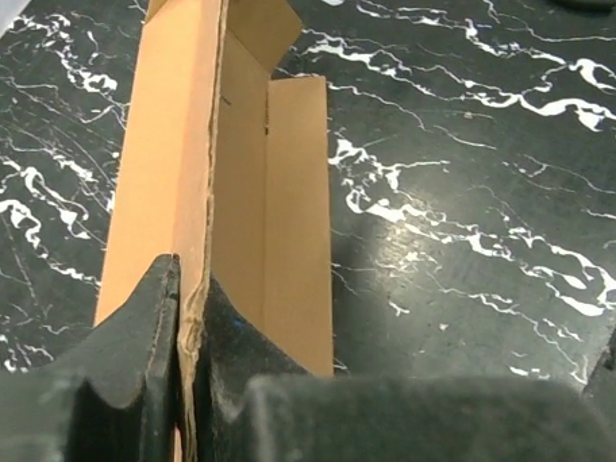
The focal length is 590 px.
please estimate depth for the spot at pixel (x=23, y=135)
60.3 centimeters

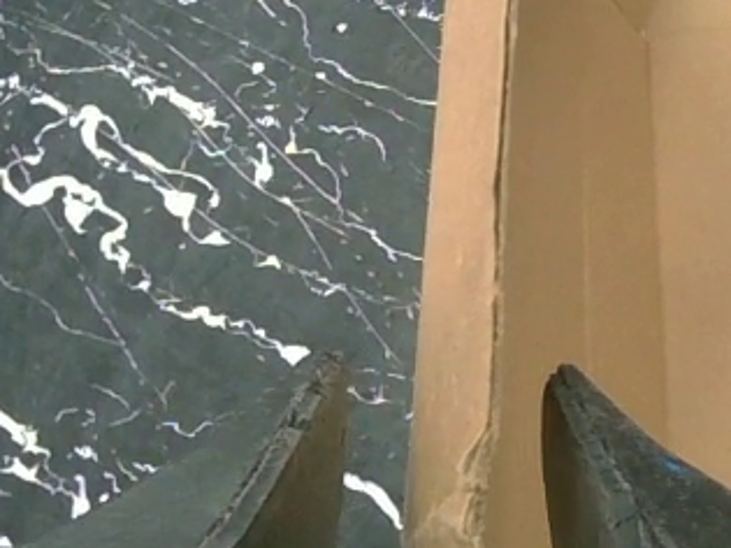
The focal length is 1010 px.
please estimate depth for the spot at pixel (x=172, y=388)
50.9 centimeters

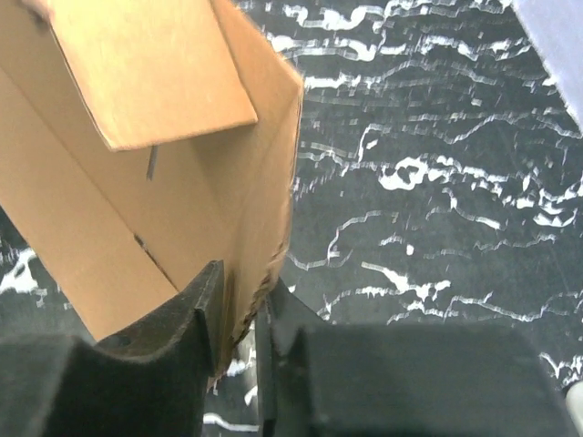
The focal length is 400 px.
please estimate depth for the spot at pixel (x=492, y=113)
36.3 centimeters

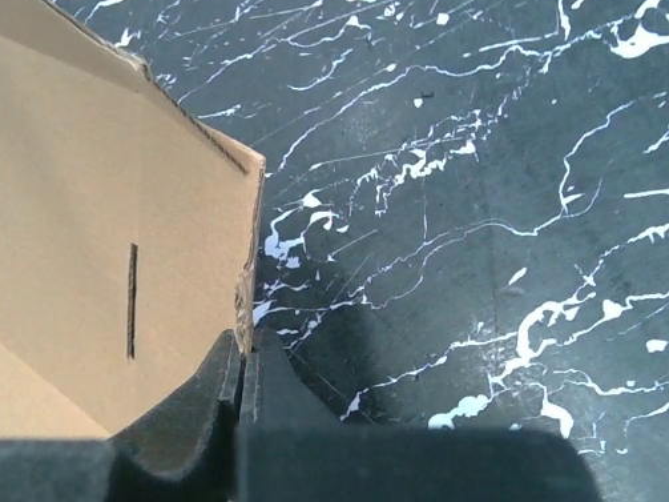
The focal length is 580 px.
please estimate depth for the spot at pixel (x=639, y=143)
26.9 centimeters

